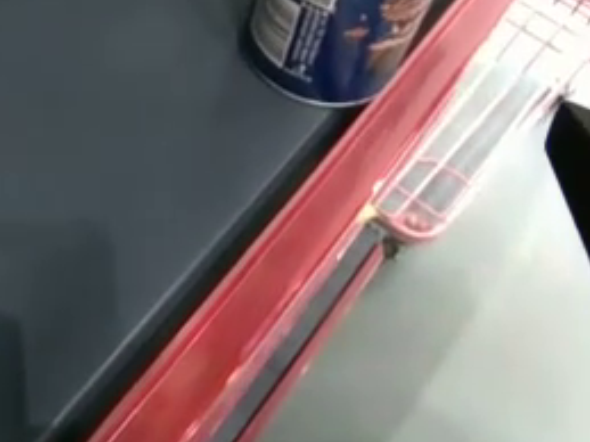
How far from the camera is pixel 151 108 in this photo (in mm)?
276

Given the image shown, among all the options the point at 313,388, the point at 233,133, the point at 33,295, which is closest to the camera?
the point at 33,295

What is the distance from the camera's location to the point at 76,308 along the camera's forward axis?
0.761 feet

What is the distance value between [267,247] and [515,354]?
1180 mm

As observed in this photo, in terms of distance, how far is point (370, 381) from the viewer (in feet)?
4.10

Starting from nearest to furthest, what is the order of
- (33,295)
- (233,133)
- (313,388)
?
(33,295) < (233,133) < (313,388)

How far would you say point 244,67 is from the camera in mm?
296

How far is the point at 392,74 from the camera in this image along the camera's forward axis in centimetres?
29.9

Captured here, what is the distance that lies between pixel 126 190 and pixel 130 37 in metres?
0.07

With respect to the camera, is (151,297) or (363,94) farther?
(363,94)

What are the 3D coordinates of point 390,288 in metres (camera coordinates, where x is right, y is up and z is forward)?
(0.160, -0.116, 1.344)

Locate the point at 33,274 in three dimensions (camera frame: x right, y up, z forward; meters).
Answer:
(-0.084, -0.018, 0.234)

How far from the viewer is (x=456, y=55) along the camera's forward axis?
35.3 centimetres

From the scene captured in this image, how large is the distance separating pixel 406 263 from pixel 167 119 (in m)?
1.14

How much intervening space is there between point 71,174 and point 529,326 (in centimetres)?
125.5

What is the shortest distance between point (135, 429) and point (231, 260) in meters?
0.06

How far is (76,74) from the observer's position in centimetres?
27.7

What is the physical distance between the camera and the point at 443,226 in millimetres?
1322

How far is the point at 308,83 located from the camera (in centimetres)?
28.7

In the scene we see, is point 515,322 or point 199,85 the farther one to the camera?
point 515,322

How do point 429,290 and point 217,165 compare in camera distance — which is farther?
point 429,290

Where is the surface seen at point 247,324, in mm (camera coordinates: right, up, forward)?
(-18, -37, 270)

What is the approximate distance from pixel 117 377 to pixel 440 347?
114.5cm
